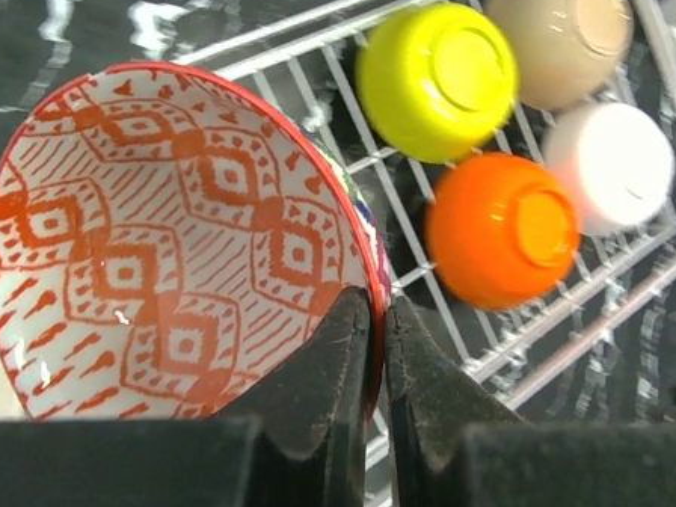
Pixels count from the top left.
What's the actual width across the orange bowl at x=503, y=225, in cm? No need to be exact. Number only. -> 10
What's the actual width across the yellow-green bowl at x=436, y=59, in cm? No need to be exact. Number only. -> 10
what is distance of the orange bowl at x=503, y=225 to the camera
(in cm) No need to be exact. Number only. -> 43
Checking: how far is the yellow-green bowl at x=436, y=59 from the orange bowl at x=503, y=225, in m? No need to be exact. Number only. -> 0.12
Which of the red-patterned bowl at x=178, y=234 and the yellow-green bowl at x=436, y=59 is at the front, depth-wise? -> red-patterned bowl
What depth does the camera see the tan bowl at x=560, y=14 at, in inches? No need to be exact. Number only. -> 18
